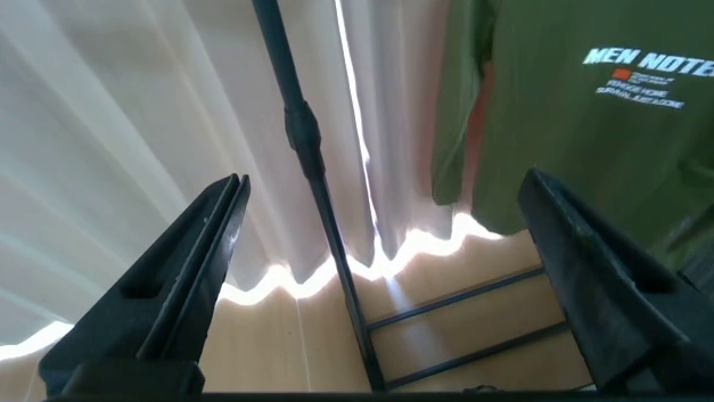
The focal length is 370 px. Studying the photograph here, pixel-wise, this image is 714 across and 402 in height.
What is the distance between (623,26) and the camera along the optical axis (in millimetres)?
361

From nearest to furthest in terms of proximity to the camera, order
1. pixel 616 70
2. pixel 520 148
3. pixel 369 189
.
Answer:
pixel 616 70, pixel 520 148, pixel 369 189

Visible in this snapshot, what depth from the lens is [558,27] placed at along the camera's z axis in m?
0.407

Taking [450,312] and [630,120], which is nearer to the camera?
[630,120]

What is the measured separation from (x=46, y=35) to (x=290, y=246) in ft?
2.191

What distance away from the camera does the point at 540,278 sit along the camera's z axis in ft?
3.560

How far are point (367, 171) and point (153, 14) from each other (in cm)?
49.2

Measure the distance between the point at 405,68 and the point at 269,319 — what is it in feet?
2.757

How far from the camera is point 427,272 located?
1.145 metres

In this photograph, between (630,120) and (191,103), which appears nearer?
(630,120)

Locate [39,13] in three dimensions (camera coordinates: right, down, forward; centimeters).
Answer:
(-41.9, -24.8, 48.2)

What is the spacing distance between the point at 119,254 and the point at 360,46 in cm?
76.7

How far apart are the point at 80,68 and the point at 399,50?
0.501 m

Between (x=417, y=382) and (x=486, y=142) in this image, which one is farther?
(x=417, y=382)

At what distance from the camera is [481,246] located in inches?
46.10

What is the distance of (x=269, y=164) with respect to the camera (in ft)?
2.563

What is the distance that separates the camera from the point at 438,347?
101.1 cm

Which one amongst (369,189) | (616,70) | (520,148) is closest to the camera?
(616,70)

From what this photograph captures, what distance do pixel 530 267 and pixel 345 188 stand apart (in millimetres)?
639

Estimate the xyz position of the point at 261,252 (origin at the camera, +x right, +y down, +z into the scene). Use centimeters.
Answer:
(-27.6, 14.7, 106.4)

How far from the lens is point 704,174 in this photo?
395mm

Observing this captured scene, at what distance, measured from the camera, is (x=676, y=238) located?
460 millimetres

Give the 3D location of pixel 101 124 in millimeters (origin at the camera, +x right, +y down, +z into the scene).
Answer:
(-441, -132, 631)
